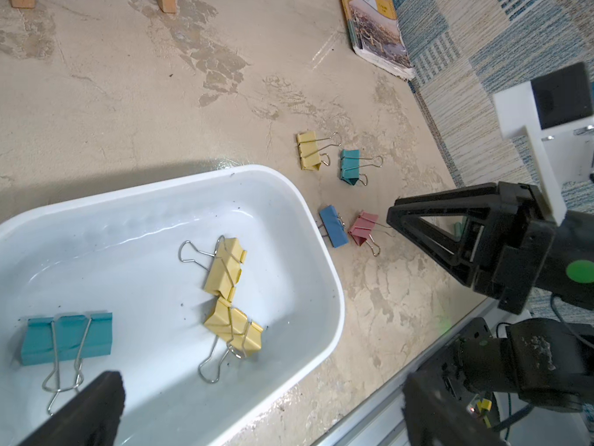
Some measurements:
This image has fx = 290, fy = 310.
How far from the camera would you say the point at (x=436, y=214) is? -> In camera coordinates, the point at (x=436, y=214) has a depth of 26.6 cm.
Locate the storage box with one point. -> (x=132, y=209)
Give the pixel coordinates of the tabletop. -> (x=87, y=99)
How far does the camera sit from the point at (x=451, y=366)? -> Seen from the camera, the point at (x=451, y=366) lies at a depth of 43.8 cm.
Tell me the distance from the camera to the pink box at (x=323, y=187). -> This photo doesn't show any pink box.
